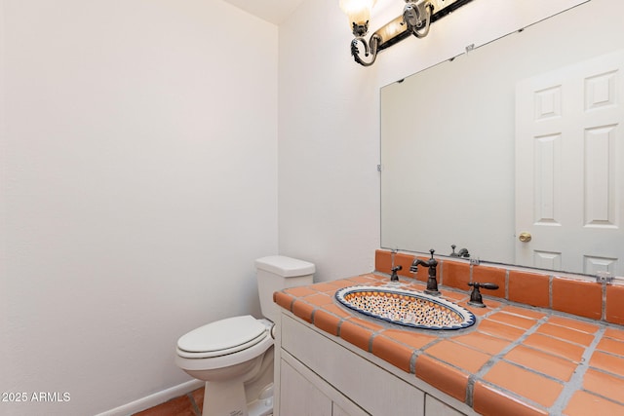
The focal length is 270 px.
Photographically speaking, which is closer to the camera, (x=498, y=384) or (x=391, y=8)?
(x=498, y=384)

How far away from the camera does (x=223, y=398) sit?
129 cm

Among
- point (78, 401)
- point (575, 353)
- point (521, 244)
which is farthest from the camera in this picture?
point (78, 401)

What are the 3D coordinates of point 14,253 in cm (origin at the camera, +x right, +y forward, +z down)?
(-129, 117, 20)

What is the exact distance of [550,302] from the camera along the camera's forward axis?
0.74 m

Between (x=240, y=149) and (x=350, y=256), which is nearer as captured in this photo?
(x=350, y=256)

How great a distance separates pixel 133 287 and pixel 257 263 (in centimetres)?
67

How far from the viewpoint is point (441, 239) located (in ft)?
3.39

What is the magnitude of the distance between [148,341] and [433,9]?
6.79 ft

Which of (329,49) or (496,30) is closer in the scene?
(496,30)

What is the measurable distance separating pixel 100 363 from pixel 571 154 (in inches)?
82.9

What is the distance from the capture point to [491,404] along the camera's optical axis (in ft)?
1.32

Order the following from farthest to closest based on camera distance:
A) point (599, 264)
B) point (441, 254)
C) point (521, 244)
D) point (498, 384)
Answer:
point (441, 254) > point (521, 244) > point (599, 264) > point (498, 384)

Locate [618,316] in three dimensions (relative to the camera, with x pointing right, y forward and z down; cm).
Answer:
(73, 64, 26)

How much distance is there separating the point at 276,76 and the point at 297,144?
61 cm

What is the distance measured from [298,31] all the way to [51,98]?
1389 mm

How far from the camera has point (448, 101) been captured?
3.36ft

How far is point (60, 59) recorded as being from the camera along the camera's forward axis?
126cm

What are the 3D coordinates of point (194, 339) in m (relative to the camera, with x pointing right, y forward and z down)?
(-0.56, 1.28, 0.63)

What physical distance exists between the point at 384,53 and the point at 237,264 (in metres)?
1.47

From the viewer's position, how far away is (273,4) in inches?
68.6

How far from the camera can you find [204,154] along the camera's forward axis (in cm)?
167

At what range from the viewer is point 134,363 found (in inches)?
56.7
